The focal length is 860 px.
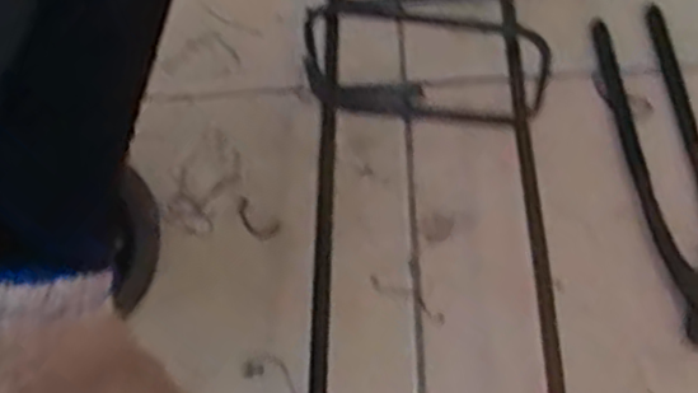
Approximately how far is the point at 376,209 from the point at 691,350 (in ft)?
0.64

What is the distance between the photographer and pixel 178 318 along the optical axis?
0.50 meters

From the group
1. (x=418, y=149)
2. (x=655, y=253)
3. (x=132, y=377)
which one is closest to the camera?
(x=132, y=377)

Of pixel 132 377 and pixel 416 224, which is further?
pixel 416 224

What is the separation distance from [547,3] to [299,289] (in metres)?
0.24

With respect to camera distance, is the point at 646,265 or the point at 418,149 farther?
the point at 418,149

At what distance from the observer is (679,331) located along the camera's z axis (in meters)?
0.47

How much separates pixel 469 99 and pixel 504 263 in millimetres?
106

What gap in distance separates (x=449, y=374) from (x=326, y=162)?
0.466 ft

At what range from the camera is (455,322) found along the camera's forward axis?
48.8 cm

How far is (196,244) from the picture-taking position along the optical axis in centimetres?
51.7

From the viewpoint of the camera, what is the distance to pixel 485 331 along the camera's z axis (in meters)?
0.48

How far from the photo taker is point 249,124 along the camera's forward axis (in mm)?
542

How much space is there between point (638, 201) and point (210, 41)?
0.29m

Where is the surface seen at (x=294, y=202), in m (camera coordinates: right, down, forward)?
(-0.032, 0.004, 0.514)

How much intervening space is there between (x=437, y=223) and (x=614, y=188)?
0.345 ft

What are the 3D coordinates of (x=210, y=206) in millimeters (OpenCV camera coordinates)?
(-83, 6, 525)

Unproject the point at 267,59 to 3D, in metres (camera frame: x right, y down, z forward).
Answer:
(-0.052, -0.089, 0.558)

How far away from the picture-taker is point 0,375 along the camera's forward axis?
0.32 meters

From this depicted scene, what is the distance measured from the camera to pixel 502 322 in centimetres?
47.4

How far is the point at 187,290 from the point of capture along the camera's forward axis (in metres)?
0.51

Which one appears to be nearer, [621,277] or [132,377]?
[132,377]

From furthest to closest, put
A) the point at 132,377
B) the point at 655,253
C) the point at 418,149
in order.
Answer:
the point at 418,149 > the point at 655,253 > the point at 132,377
